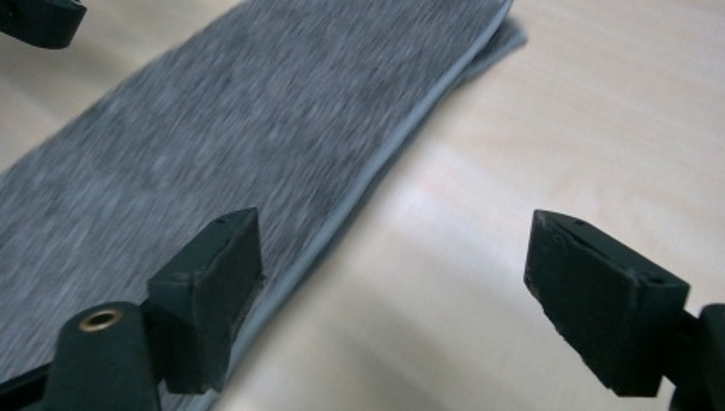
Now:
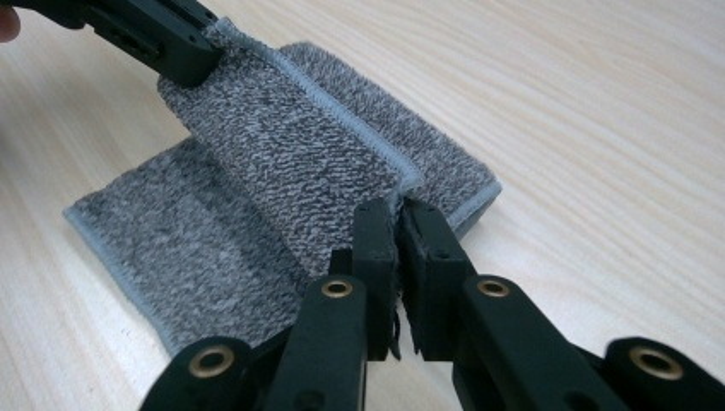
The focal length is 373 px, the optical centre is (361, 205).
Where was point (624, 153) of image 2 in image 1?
[566, 23]
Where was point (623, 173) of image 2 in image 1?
[567, 41]
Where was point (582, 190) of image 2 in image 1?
[532, 61]
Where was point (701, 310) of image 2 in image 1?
[648, 143]
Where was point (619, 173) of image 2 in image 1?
[564, 41]
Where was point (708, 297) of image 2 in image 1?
[653, 130]
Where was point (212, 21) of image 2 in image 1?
moved
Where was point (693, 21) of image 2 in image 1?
out of view
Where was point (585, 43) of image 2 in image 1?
out of view
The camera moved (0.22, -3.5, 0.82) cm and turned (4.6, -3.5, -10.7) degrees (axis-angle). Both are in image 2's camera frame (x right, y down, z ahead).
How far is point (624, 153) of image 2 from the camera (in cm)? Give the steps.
In image 1: (566, 23)
Lens distortion: small
Without the rotation = (566, 23) rotated by (-4.6, 3.5, 10.7) degrees = (618, 95)
Disparity in y = 95 − 153 = -58 px
Pixels from centre = 95 − 205 = -110 px
Depth = (focal length × move down − pixels from centre × move ahead) / disparity = (373 × (-3.5) − (-110) × 0.82) / (-58) = (-1305.5 − (-90.2)) / (-58) = -1215.3 / (-58) = 21.0 cm
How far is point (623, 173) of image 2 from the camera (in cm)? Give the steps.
In image 1: (567, 41)
Lens distortion: small
Without the rotation = (567, 41) rotated by (-4.6, 3.5, 10.7) degrees = (616, 113)
Disparity in y = 113 − 173 = -60 px
Pixels from centre = 113 − 205 = -92 px
Depth = (focal length × move down − pixels from centre × move ahead) / disparity = (373 × (-3.5) − (-92) × 0.82) / (-60) = (-1305.5 − (-75.44)) / (-60) = -1230.06 / (-60) = 20.5 cm
